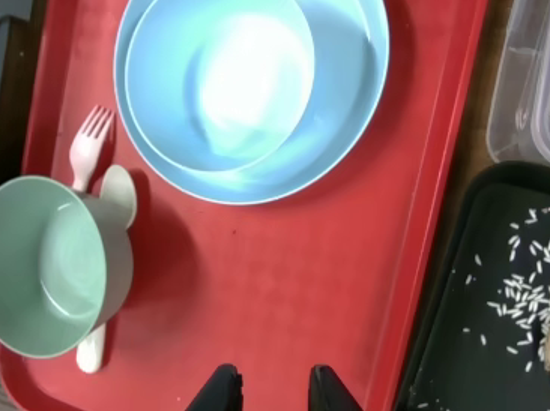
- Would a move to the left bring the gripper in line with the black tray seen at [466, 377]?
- Nope.
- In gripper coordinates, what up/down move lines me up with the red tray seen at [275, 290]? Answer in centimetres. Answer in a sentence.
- The up/down move of the end effector in its own frame that lines it up with the red tray seen at [275, 290] is 11.3 cm down.
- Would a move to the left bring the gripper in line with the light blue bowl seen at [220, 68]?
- Yep.
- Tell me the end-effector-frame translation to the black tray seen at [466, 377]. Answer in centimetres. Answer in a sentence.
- Using the gripper's own axes, the move from the fingertips to the black tray seen at [466, 377] is 11.5 cm to the right, 14.2 cm down and 15.2 cm forward.
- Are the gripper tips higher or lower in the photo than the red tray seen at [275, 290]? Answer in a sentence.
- In the photo, the gripper tips appear lower than the red tray seen at [275, 290].
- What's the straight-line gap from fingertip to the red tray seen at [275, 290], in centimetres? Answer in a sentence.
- From the end effector fingertips to the red tray seen at [275, 290] it is 23.2 cm.
